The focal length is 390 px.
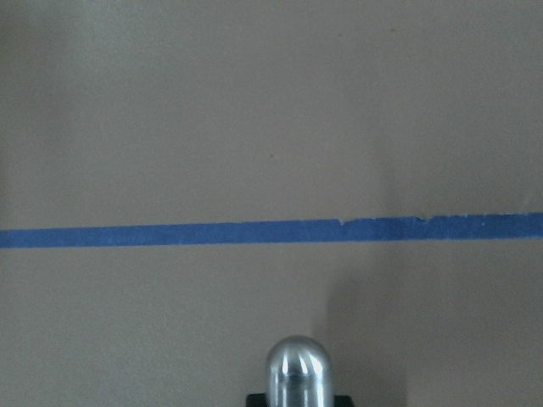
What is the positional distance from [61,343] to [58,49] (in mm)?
152

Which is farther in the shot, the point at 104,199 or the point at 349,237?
the point at 104,199

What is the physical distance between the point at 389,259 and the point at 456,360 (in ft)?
0.157

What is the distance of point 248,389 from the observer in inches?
7.12

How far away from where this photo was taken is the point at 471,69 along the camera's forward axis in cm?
15.4

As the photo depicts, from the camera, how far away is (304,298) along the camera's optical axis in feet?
0.567

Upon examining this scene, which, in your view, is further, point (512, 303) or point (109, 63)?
point (109, 63)

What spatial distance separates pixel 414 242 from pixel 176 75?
0.427 feet

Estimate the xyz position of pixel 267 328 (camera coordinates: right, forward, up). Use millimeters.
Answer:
(-2, 177, -55)

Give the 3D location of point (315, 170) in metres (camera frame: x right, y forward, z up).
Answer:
(0.019, 0.170, 0.015)

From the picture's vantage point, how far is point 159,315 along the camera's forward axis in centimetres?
19.1

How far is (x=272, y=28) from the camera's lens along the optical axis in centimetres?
17.4

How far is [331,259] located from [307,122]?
6.0cm

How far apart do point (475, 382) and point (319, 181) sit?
4.01 inches

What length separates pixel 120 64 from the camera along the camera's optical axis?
19.3 cm

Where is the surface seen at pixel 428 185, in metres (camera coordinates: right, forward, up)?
(0.063, 0.159, 0.008)

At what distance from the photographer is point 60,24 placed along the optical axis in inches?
7.91

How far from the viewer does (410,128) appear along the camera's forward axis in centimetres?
16.0

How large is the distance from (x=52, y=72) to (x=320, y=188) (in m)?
0.151

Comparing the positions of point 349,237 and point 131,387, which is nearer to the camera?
point 349,237

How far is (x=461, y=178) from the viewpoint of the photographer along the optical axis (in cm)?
15.6
